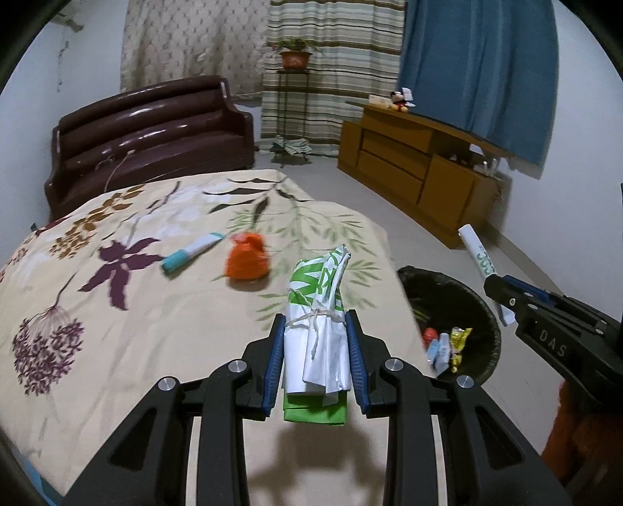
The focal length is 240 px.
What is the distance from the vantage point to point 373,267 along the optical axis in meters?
0.25

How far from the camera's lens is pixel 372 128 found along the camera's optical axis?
154.3cm

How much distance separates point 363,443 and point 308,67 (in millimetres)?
2567

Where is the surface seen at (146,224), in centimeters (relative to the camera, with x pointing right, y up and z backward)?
(-24.8, 5.5, -28.7)

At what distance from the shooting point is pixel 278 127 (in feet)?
7.07

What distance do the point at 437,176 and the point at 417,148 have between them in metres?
0.22

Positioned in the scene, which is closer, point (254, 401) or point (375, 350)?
point (254, 401)

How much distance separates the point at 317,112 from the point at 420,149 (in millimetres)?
1303

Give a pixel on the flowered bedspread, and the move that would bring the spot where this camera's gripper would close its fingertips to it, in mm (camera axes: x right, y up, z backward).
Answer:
(156, 311), offset (-150, -12, -57)

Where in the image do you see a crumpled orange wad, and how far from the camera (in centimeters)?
(245, 259), 21.2 centimeters

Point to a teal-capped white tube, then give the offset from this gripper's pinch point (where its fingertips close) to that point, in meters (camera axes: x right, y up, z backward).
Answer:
(191, 253), offset (-0.136, 0.044, -0.109)

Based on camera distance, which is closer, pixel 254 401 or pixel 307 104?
pixel 254 401

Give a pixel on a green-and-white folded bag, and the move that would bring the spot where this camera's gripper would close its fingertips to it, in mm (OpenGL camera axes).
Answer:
(317, 323), offset (1, 9, 31)

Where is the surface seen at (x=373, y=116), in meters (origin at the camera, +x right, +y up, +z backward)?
(0.429, 1.064, -1.486)

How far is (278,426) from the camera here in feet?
0.43

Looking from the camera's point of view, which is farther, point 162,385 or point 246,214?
point 246,214

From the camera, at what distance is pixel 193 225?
0.29 m

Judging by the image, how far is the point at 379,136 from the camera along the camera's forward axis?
154.3cm

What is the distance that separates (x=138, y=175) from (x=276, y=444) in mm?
1884

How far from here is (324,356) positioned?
0.296 feet

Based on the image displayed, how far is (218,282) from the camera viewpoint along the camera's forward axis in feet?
0.73
